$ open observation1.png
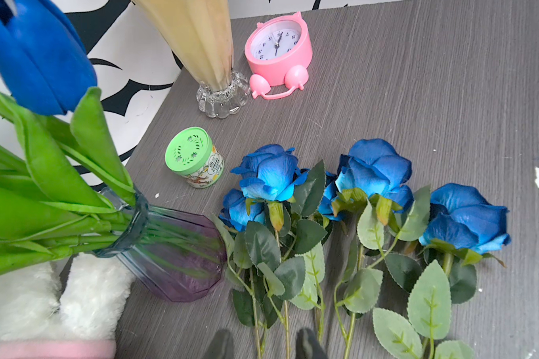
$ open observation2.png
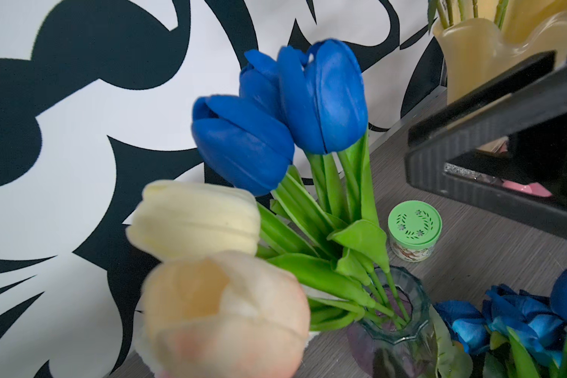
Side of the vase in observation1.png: left.
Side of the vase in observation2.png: right.
